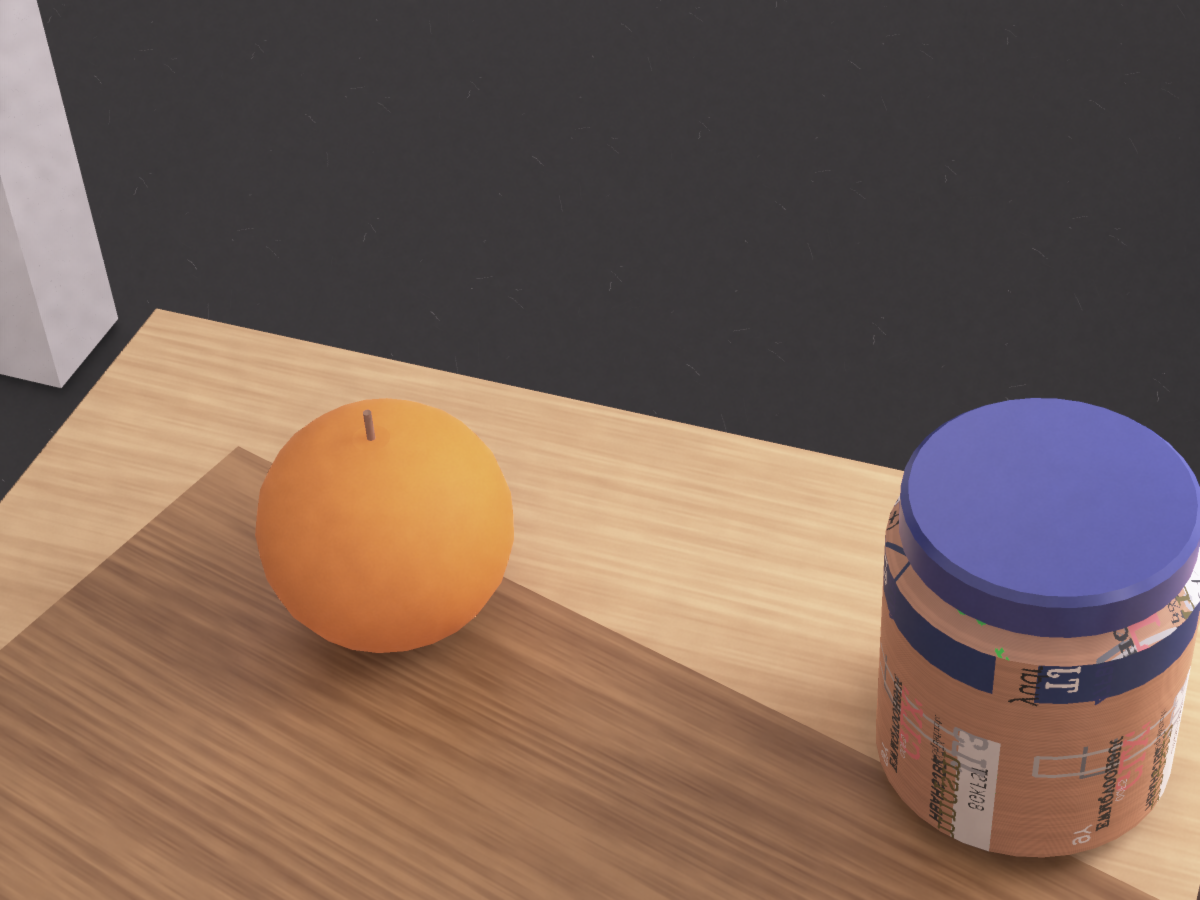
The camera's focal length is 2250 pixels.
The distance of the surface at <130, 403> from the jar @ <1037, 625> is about 14.3 inches.
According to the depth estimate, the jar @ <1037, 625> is 22.3 inches from the camera.
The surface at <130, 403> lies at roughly 31.2 inches from the camera.
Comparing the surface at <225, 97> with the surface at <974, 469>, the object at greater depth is the surface at <225, 97>.
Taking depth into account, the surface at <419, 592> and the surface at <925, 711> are 6.0 inches apart.
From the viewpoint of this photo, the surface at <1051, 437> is 23.7 inches away.
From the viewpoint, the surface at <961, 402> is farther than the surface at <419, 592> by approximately 56.5 inches.
